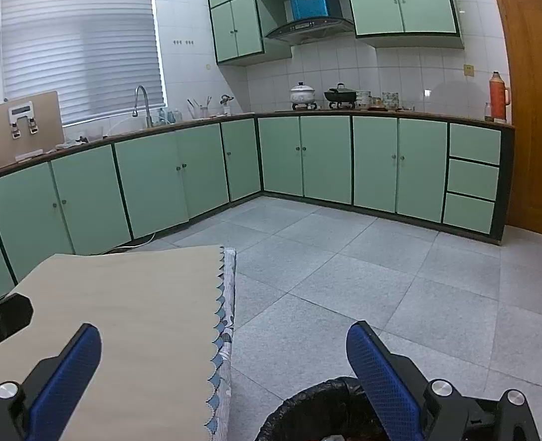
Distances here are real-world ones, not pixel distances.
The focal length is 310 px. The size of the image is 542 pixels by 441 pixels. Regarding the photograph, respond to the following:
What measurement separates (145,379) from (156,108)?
2.56 metres

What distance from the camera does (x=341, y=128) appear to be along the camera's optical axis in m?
2.19

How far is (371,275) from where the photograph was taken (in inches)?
58.74

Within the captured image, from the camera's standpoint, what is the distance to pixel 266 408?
2.656ft

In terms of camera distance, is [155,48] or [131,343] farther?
[155,48]

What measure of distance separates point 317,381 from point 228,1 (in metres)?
3.17

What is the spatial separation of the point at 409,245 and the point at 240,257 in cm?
104.4

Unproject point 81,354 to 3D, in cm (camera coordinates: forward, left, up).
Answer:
(8.2, 6.4, -4.6)

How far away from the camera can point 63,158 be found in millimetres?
1470

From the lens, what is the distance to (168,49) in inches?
95.27

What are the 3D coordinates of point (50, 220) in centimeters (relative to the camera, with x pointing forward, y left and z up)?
(146.7, 128.7, 1.9)

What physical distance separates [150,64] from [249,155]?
1222 millimetres

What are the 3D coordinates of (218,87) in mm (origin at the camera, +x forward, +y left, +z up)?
(2925, 506, 1381)

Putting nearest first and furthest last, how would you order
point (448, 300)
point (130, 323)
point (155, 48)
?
point (130, 323)
point (448, 300)
point (155, 48)

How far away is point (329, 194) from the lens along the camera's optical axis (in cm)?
245.8

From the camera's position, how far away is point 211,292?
0.54 meters

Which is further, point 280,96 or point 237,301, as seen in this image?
point 280,96

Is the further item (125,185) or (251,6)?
(251,6)

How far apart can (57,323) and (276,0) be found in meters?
3.19

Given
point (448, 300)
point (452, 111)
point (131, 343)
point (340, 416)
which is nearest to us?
point (131, 343)

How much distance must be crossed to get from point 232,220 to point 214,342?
1.98m

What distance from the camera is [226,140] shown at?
245.3 centimetres

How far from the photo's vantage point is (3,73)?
1.36m
